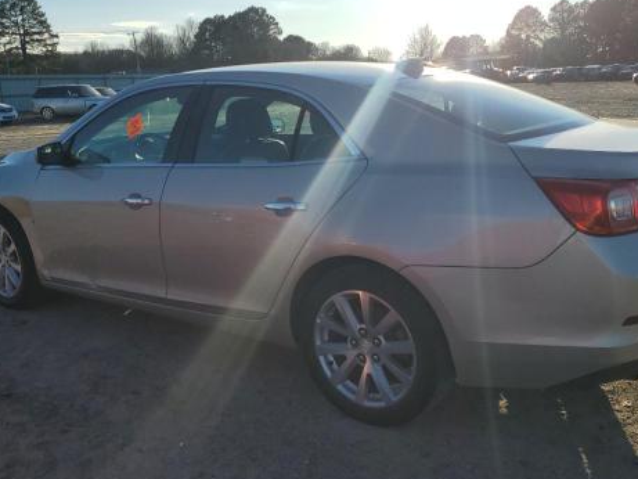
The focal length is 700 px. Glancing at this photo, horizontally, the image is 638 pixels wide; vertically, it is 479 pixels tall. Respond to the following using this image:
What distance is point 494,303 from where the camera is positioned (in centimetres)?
280

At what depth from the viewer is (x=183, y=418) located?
342cm

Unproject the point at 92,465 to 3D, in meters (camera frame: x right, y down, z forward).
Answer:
(-0.99, 0.98, 3.03)

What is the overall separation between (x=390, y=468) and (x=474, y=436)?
1.56 ft

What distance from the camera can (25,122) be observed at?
32.8 meters

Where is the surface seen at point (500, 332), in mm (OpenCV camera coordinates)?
(735, 379, 2822)

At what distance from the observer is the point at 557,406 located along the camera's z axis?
11.4 ft

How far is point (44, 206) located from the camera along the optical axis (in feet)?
14.6

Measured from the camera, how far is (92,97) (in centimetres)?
3245

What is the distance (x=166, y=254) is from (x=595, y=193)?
223 centimetres

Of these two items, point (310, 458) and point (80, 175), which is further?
point (80, 175)

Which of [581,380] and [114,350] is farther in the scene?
[114,350]

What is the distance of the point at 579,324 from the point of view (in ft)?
8.86

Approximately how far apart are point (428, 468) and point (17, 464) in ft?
5.87

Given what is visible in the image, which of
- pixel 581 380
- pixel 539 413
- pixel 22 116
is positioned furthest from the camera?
pixel 22 116

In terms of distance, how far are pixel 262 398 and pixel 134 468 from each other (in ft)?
2.67

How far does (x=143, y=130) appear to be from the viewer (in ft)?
13.7

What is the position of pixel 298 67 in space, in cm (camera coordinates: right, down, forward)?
(-11, -95, 384)

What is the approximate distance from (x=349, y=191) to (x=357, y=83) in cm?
63

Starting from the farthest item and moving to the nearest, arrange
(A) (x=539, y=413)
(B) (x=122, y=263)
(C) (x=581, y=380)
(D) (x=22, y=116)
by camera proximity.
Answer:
(D) (x=22, y=116) → (B) (x=122, y=263) → (A) (x=539, y=413) → (C) (x=581, y=380)

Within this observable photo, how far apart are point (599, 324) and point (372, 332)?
974mm

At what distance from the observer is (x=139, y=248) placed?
3956mm

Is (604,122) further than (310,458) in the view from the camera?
Yes
